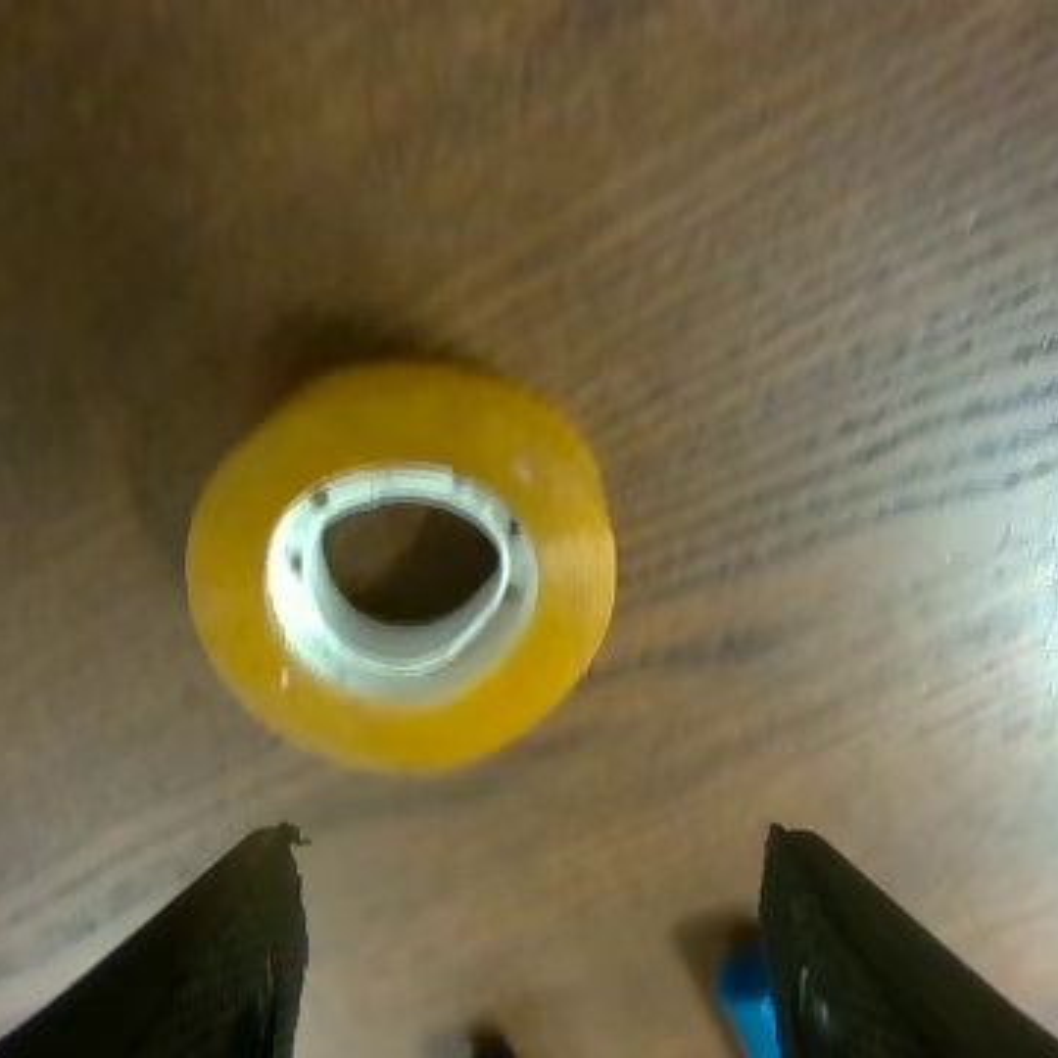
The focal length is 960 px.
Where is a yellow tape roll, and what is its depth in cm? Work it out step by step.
Pixel: (392, 695)
Edges: (189, 568), (612, 568)
Span in the image = 612 - 189 = 423 px
True span ≈ 5.5 cm
Distance = focal length × true span / span in the image = 960 × 5.5 / 423 = 12.5 cm
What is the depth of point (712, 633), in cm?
14.9
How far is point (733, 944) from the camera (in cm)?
17.2
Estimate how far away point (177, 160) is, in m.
0.123
